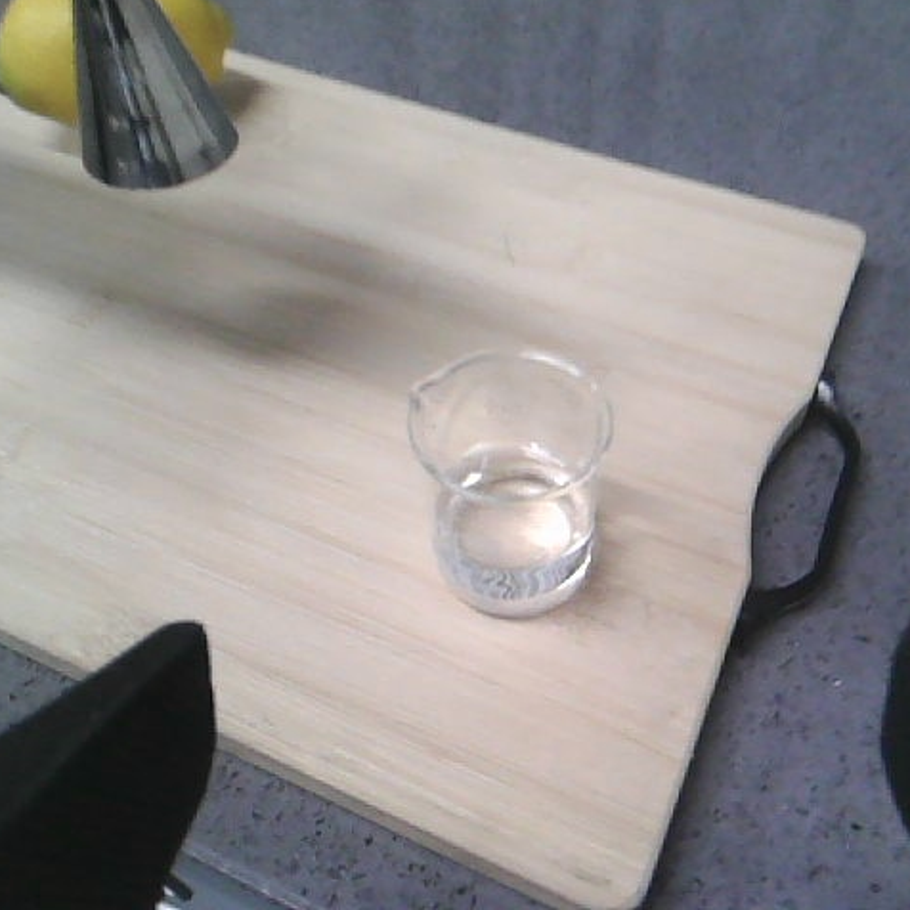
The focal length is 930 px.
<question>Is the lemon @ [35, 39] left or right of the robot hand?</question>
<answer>Left</answer>
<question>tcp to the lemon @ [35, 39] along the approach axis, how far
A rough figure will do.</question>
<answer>29cm</answer>
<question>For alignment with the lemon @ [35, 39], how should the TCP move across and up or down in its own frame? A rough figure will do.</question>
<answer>20cm to the left, 8cm up</answer>
